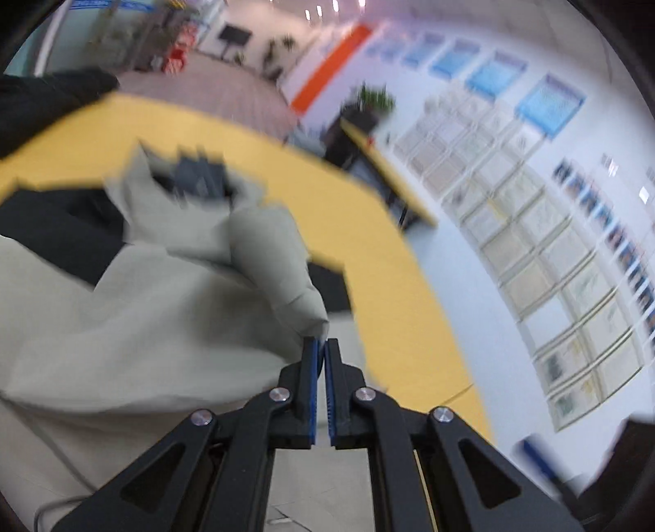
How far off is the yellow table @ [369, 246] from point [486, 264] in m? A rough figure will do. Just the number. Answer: 1.2
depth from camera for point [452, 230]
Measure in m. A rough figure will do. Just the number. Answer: 1.6
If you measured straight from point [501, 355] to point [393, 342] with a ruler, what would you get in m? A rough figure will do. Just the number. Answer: 1.2
